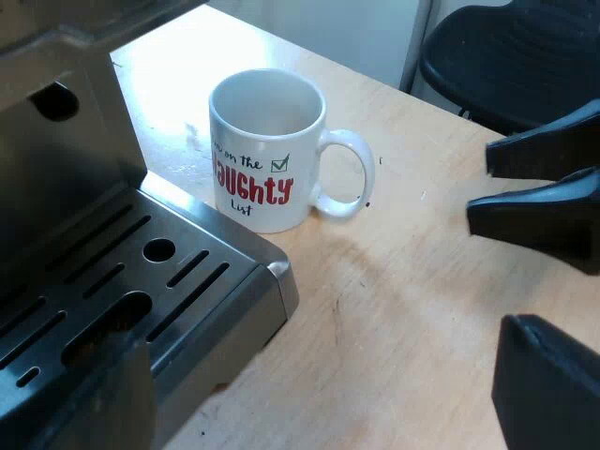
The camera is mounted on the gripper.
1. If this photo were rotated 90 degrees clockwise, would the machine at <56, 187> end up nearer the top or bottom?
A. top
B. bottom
A. top
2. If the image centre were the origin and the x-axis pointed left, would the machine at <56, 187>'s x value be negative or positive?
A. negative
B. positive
B. positive
